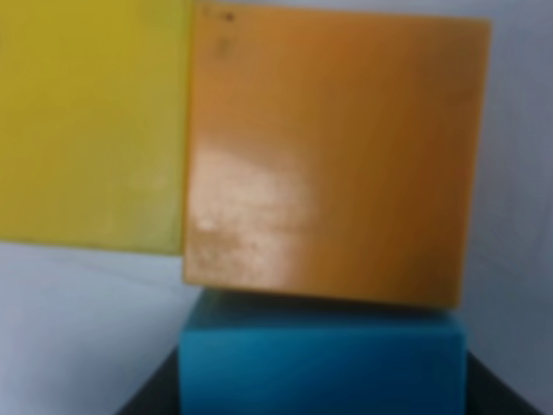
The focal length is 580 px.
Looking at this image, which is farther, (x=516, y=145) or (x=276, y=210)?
(x=516, y=145)

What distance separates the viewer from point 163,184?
0.092 meters

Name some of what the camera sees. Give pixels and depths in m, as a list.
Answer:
- yellow block [81,113]: 0.092 m
- orange block [329,156]: 0.090 m
- light blue block [321,378]: 0.091 m

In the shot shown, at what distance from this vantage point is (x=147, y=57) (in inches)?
3.55

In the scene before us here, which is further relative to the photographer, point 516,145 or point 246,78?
point 516,145

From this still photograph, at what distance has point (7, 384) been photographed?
12.7cm

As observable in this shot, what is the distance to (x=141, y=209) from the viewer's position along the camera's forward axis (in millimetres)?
92

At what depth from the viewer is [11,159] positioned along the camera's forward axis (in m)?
0.093

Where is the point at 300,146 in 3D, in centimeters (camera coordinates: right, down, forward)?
(0.4, -0.9, 9.0)

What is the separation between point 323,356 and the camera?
9.0cm

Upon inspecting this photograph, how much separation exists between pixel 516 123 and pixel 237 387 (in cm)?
7.4

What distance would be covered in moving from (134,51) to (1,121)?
0.079ft

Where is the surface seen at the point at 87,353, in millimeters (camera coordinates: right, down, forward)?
(-35, 27, 110)

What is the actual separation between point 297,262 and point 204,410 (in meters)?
0.027

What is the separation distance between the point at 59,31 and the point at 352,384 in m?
0.071

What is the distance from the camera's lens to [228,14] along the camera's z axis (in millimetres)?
89

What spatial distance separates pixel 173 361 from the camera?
10.3cm
